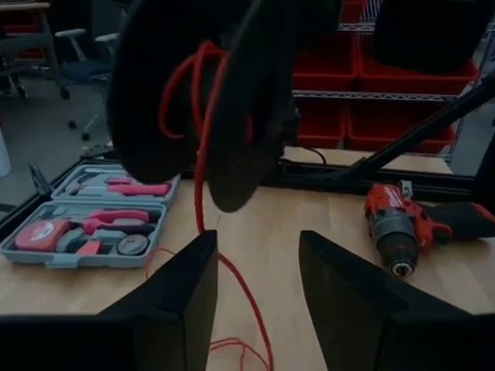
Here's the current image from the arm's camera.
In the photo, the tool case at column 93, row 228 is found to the left of the gripper.
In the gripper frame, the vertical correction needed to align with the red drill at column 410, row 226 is 13.6 cm down.
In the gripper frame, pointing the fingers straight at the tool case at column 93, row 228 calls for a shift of 20.6 cm to the left and 16.2 cm down.
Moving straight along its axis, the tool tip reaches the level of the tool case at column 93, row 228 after 33.3 cm.
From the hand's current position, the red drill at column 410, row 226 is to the right.
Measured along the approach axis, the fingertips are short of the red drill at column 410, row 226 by 29.0 cm.
